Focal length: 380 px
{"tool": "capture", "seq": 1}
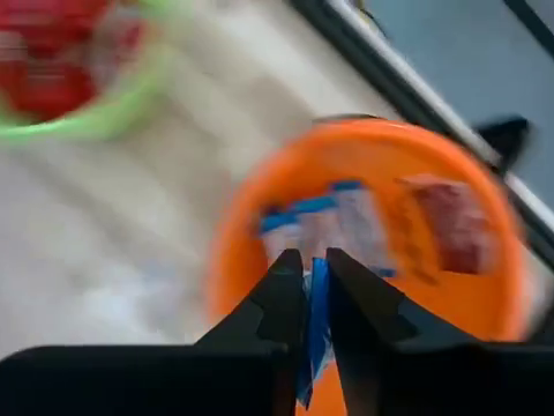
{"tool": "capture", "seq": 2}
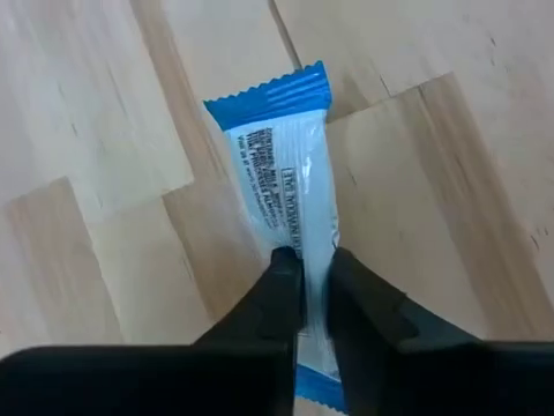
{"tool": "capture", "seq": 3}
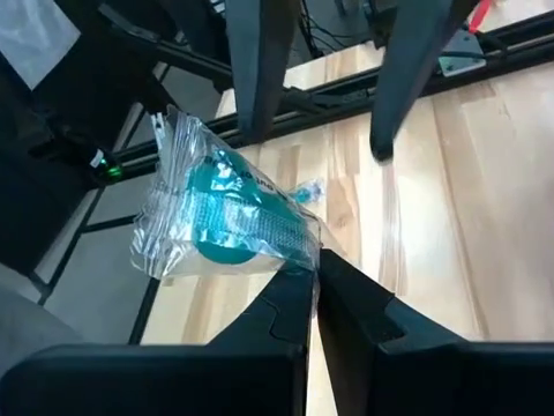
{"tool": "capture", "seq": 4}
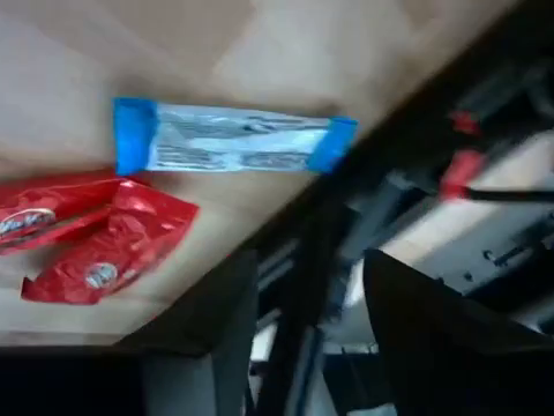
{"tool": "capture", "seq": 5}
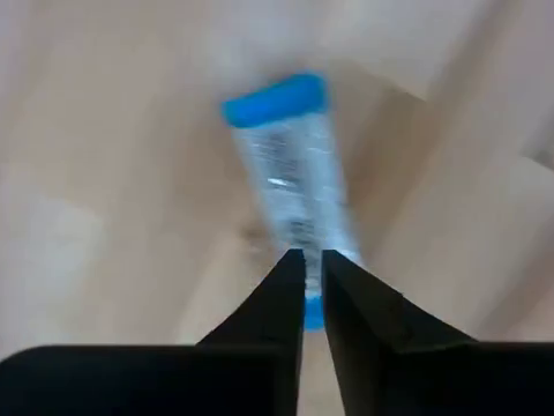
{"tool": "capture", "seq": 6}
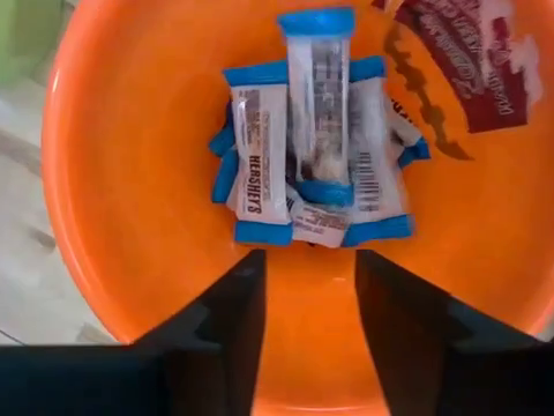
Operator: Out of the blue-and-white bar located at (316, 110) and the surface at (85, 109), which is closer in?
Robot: surface at (85, 109)
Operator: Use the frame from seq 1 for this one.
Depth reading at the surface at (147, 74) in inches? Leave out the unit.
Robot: 7.6
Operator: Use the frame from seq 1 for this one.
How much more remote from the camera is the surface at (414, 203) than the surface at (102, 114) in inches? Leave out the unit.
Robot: 2.3
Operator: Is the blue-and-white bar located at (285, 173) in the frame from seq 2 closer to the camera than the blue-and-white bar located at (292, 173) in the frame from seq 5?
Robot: Yes
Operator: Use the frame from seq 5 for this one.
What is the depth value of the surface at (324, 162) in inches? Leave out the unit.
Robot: 5.3
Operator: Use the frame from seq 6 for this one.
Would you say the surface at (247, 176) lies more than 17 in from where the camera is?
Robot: No
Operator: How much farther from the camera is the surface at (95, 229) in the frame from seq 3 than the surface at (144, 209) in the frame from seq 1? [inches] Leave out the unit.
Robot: 78.2
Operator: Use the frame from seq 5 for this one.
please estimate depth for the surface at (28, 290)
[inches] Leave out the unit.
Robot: 6.4
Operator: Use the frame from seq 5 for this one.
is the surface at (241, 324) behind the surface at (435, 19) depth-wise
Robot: No
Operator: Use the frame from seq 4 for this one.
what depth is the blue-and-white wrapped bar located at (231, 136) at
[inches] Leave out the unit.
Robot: 5.9
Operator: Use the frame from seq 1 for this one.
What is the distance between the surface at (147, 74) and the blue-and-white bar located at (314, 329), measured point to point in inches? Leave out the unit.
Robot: 6.3
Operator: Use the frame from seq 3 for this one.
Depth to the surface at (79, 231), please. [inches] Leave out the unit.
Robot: 92.7
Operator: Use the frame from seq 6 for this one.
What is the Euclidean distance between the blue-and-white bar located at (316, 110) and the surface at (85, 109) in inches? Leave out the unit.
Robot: 4.0
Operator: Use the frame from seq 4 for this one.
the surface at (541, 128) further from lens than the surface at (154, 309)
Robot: No
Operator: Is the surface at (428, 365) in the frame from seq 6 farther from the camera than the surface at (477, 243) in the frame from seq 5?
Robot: No
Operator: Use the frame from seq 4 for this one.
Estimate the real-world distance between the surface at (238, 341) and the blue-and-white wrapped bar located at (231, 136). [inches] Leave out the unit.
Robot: 3.7
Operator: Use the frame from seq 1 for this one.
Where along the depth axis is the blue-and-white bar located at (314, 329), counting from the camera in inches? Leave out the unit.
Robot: 3.6
